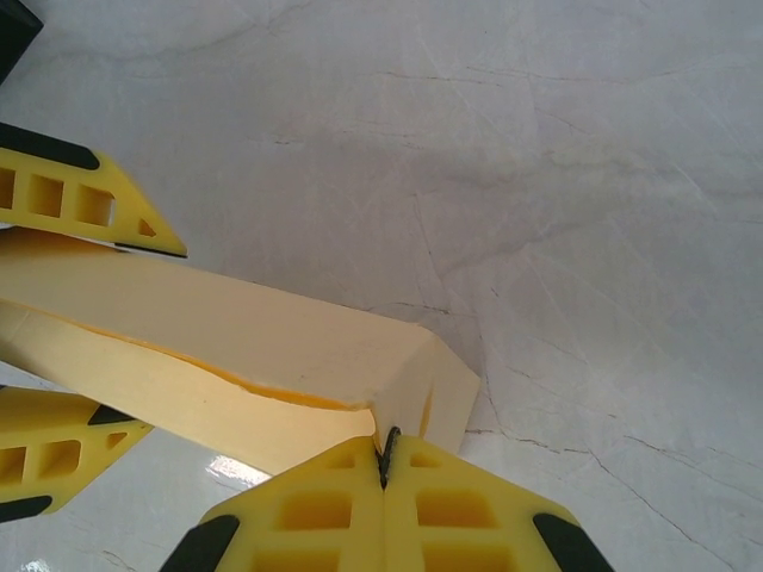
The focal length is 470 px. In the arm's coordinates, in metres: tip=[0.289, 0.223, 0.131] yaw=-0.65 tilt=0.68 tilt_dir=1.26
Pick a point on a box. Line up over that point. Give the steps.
Box: at (240, 327)
Spot straight below the gripper: (435, 426)
Gap right in the image ~ -0.035 m
Gap up in the image ~ 0.028 m
Image right, in the arm's axes = (cos(yaw), sin(yaw)) = (cos(-0.65), sin(-0.65)) = (0.796, -0.605)
Image up, in the arm's axes = (-sin(yaw), cos(yaw)) = (0.605, 0.796)
Move = gap right * image right + gap up * image up = -0.035 * (0.796, -0.605) + 0.028 * (0.605, 0.796) = (-0.011, 0.043) m
Target = tip + move = (0.289, 0.223) + (-0.011, 0.043) = (0.278, 0.266) m
Length of the move = sqrt((-0.011)**2 + 0.043**2) = 0.044 m
Lined up before the move (within 0.02 m)? 0.044 >= 0.02, so no
